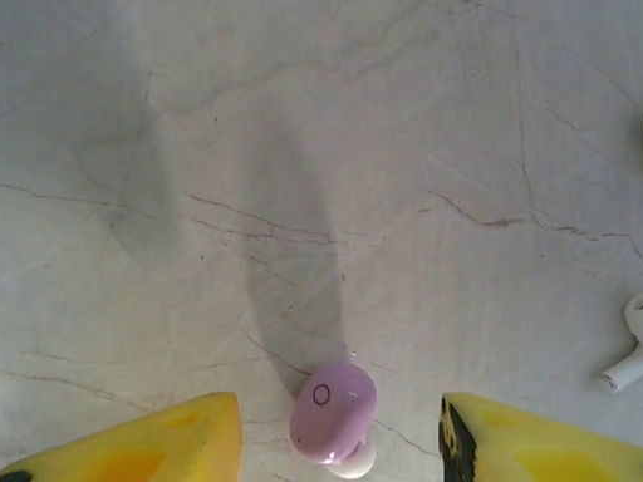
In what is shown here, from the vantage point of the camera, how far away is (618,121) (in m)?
0.131

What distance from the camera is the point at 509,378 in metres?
0.132

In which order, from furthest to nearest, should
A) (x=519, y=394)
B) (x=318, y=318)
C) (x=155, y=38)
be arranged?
(x=519, y=394) > (x=318, y=318) > (x=155, y=38)

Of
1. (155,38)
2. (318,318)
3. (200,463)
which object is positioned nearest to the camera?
(200,463)

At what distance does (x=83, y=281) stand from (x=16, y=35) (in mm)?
43

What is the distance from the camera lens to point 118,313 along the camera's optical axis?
95 millimetres

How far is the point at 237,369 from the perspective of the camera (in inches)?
4.12

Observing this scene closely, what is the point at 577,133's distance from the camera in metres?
0.127

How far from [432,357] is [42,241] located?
0.291 feet

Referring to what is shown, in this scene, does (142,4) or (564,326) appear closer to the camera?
(142,4)

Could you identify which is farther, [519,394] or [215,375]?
[519,394]

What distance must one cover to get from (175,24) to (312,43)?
0.027 m

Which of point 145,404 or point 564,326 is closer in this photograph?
point 145,404

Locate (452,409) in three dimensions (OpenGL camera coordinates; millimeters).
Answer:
(22, -28, -82)

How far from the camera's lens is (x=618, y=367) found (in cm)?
14.1

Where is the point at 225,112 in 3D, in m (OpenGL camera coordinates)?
(-0.019, 0.025, -0.096)

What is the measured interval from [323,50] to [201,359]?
6.8cm

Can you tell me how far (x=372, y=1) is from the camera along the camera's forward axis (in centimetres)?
10.2

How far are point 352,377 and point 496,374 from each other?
0.159 ft

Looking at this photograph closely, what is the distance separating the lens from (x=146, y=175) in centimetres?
9.2

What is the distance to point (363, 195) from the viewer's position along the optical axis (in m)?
0.108

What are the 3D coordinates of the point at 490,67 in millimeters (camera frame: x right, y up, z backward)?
(40, 41, -114)
